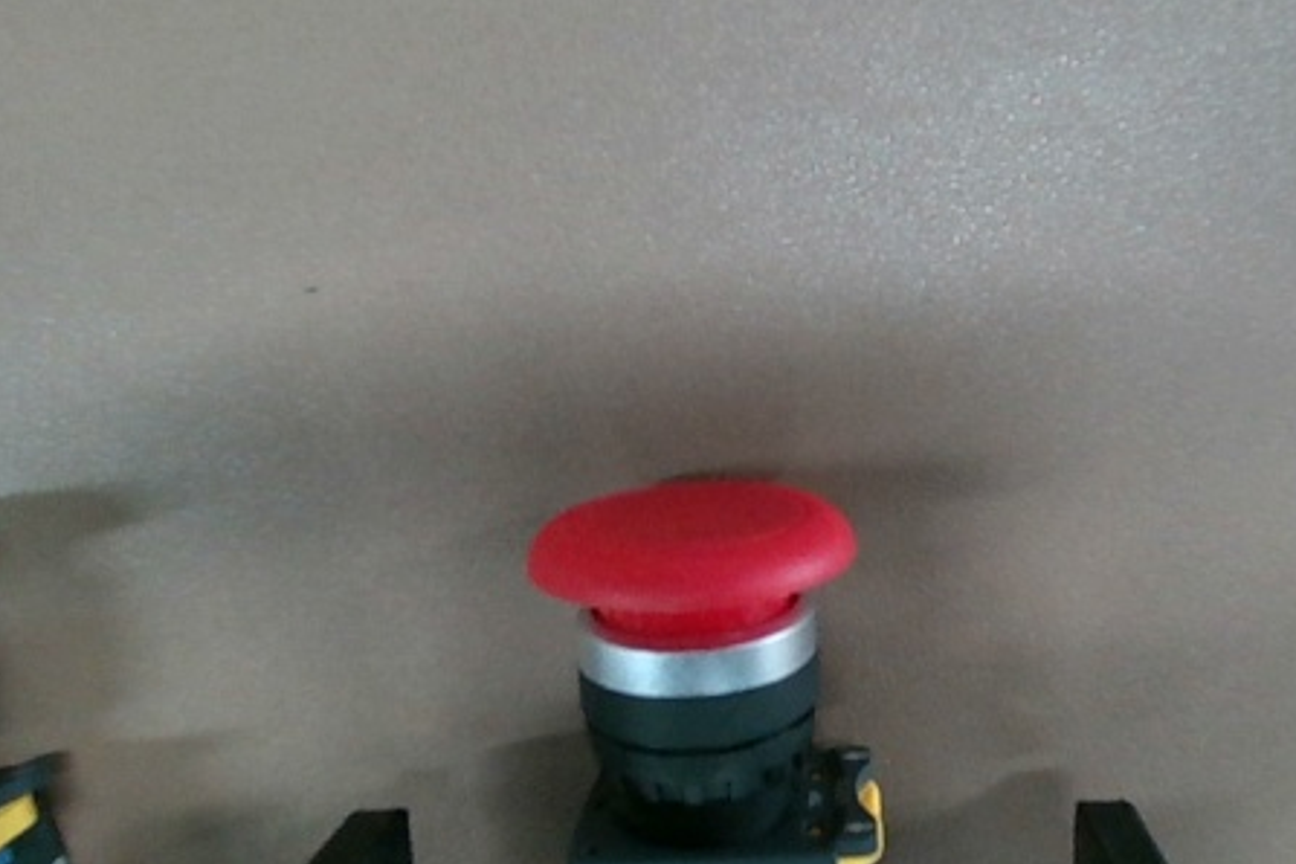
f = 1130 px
What would a ruler say the red cap is, lengthwise? Measure in millimeters.
Answer:
38mm
